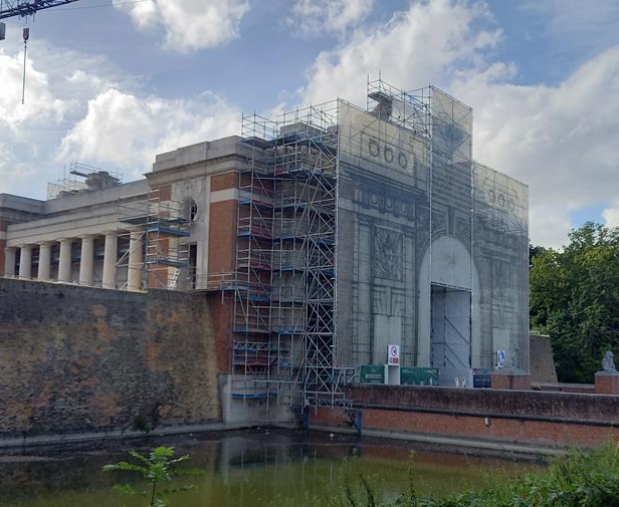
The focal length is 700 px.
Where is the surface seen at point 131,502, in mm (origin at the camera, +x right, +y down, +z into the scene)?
(-3349, 4680, 12925)

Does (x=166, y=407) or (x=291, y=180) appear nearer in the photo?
(x=166, y=407)

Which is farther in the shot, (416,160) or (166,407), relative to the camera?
(416,160)

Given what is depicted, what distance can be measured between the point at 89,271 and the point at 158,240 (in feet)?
29.0

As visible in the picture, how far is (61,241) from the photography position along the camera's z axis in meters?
37.3

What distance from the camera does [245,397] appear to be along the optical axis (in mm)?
26128

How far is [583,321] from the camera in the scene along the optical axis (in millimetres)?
39428

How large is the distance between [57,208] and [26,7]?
1205 cm

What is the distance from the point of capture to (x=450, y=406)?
23.1 meters

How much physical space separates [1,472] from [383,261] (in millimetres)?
17572

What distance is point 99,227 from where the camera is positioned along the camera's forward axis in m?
35.1

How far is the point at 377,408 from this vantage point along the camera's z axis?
2499 centimetres

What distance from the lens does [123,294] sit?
77.1 ft

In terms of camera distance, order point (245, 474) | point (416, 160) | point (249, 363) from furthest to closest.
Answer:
point (416, 160) > point (249, 363) > point (245, 474)

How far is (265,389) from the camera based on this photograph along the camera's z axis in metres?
26.9

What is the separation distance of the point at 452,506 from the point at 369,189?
77.5 feet

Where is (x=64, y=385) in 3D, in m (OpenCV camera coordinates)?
(-7.45, 4.00, 20.98)

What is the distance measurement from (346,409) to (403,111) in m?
14.7

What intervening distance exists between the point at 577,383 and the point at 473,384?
1137 cm

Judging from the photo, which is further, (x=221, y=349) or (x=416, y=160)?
(x=416, y=160)

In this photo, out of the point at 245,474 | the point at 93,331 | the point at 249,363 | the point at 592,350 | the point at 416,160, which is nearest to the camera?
the point at 245,474

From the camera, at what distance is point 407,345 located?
98.3 feet

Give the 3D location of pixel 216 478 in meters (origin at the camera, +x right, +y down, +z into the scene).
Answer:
(-2.08, 5.05, 15.52)
